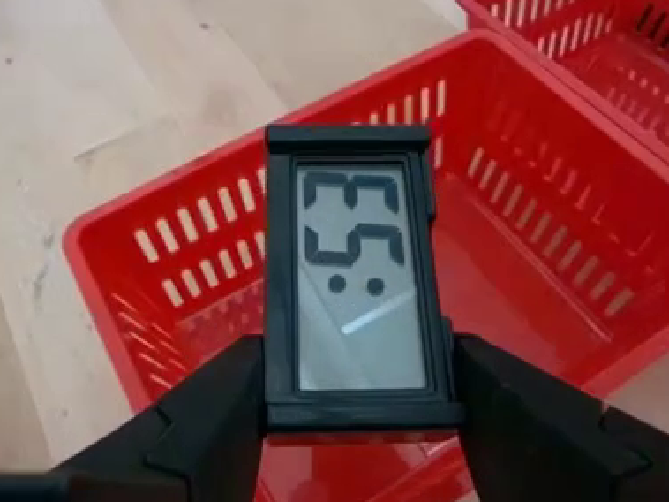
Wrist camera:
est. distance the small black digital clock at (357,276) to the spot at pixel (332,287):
0.2 in
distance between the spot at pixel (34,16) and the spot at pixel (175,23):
3.2 in
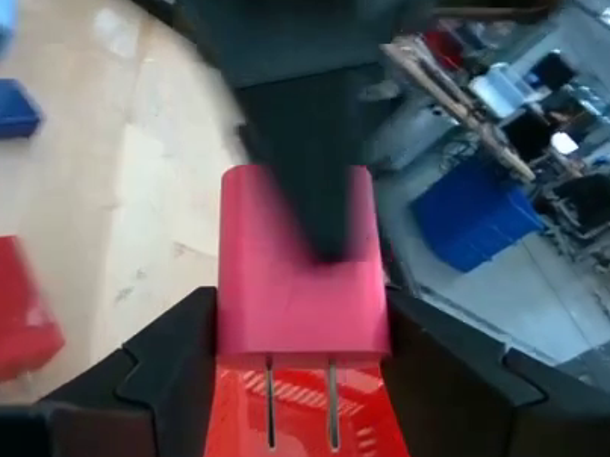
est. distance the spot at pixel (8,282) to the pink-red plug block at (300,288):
6.0 in
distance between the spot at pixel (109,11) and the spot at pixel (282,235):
17.6 in
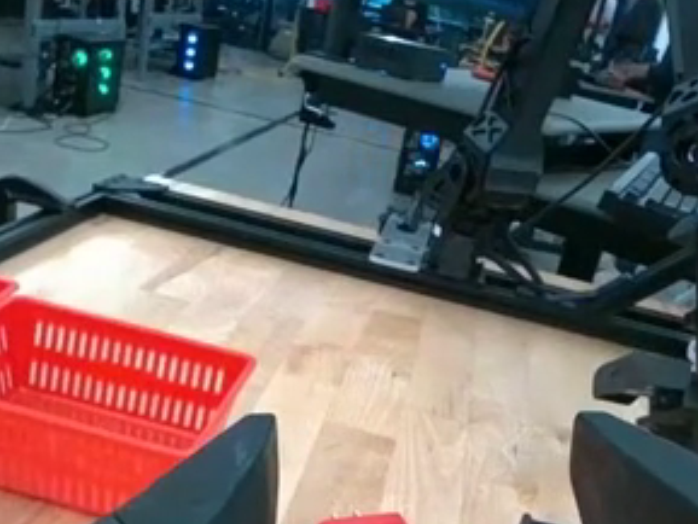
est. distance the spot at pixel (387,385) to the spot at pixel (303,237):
11.7 in
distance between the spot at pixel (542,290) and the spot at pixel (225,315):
13.0 in
